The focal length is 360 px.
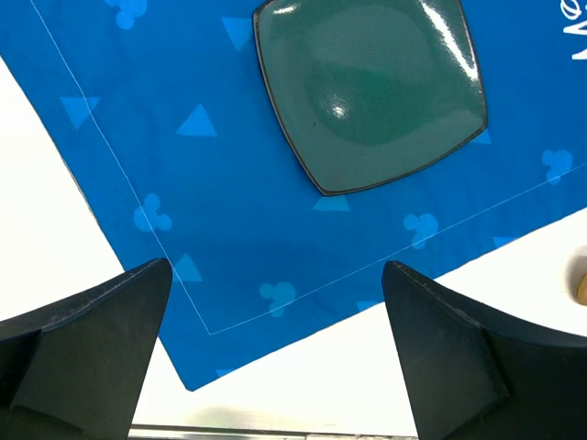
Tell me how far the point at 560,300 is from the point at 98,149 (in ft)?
1.601

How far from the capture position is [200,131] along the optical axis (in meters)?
0.319

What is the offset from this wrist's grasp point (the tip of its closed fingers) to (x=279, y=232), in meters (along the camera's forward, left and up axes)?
(0.189, 0.004, 0.011)

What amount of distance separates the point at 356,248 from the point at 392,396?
17.0cm

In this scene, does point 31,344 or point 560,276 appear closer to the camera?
point 31,344

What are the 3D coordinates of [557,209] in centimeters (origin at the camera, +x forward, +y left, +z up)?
(36.2, -27.4, 1.7)

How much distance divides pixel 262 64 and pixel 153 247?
189 millimetres

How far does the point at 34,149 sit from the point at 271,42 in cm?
22.6

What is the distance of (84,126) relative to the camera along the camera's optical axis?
0.309 meters

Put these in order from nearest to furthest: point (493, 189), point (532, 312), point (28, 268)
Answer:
point (28, 268) < point (493, 189) < point (532, 312)

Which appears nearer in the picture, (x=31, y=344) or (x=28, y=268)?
(x=31, y=344)

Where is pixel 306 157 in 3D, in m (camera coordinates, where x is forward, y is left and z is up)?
(0.318, -0.016, 0.061)

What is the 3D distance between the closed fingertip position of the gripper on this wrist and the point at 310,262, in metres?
0.199

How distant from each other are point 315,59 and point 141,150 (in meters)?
0.173

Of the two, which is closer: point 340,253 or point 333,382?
point 340,253

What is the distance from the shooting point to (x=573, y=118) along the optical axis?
0.350m

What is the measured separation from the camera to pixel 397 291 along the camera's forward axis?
0.128 meters

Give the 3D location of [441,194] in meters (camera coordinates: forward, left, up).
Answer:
(0.347, -0.148, 0.030)

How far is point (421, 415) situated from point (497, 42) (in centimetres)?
35.7

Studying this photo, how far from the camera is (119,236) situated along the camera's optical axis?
327 millimetres

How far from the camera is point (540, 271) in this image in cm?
37.4

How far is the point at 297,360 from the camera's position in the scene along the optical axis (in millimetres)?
365

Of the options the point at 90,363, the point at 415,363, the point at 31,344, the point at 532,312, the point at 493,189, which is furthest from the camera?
the point at 532,312

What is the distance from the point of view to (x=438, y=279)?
36.4 centimetres

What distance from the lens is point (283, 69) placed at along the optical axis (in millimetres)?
305

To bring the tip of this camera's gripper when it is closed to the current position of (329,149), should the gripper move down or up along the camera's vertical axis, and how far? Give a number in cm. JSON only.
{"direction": "up", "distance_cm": 8.5}

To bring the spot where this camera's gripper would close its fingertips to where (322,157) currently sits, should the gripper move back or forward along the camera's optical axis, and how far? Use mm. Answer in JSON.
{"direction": "forward", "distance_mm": 171}
